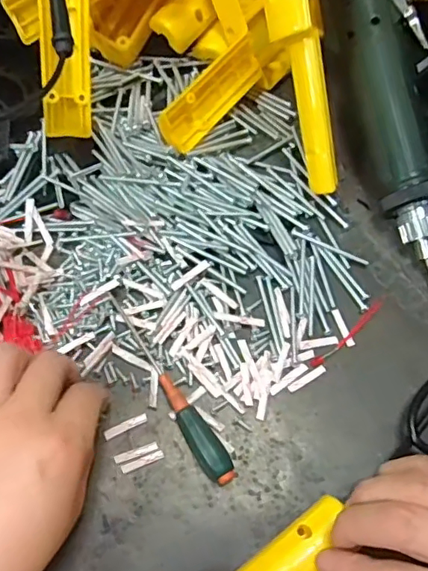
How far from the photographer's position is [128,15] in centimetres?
43.8

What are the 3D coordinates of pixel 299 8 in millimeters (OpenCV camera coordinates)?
(50, -161, 336)

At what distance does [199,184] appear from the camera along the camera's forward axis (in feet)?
1.27

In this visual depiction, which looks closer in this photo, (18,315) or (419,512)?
(419,512)

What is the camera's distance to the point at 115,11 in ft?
1.44

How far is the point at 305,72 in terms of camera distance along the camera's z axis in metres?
0.36

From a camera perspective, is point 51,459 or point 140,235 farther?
point 140,235

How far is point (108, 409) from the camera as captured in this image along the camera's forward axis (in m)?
0.33

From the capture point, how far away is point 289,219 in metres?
0.38

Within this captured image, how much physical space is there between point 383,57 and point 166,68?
16.4cm

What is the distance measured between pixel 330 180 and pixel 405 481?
205 millimetres

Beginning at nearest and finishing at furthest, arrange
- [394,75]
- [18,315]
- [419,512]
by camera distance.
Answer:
1. [419,512]
2. [18,315]
3. [394,75]

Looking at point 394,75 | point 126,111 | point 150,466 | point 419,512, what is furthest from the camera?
point 126,111

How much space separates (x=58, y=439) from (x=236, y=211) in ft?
0.68

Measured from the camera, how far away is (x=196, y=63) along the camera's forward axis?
44.7 cm

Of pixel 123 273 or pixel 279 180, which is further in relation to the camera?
pixel 279 180

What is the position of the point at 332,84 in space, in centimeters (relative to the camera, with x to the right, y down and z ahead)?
(8.7, -14.7, 42.0)

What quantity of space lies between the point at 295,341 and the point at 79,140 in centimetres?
21.7

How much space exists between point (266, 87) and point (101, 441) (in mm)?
301

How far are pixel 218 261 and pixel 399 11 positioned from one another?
0.670ft

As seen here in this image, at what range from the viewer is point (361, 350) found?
1.159ft

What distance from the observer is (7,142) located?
398 millimetres

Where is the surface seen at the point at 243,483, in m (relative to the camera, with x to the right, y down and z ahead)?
(0.018, 0.122, 0.313)
